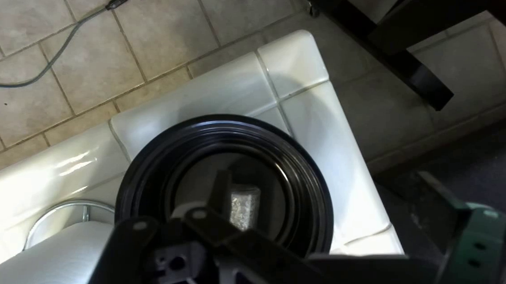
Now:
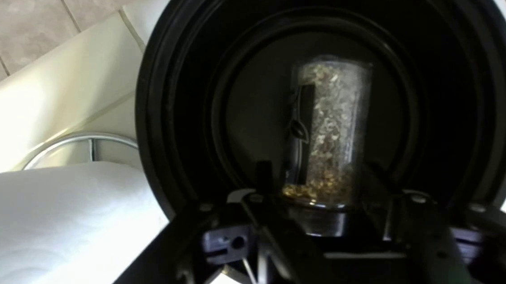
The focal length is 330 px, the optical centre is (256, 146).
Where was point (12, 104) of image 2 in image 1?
[32, 177]
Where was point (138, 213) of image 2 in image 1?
hidden
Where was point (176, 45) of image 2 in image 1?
[142, 174]
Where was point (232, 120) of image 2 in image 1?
[178, 201]
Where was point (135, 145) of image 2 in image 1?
[114, 211]
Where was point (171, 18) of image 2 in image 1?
[140, 162]
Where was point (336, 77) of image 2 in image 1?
[236, 199]
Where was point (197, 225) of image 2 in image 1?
on the gripper
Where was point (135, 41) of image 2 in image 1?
[118, 144]
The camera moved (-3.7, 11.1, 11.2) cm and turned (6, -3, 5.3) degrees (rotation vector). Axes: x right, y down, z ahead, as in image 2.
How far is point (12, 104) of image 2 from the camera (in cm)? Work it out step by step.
Match in image 1: (32, 177)
Lens distortion: small
Without the rotation = (32, 177) rotated by (-6, 3, -5.3) degrees = (58, 230)
Shift in y = 230 - 104 = 126 px
Pixels from centre = 230 - 146 = 84 px
Depth = (focal length × move down - pixels from centre × move ahead) / shift = (330 × 11.1 - 84 × 11.2) / 126 = (3663 - 940.8) / 126 = 2722.2 / 126 = 21.6 cm
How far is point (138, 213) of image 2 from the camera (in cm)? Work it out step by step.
Match in image 1: hidden, so can't triangulate
Depth ≈ 17.6 cm
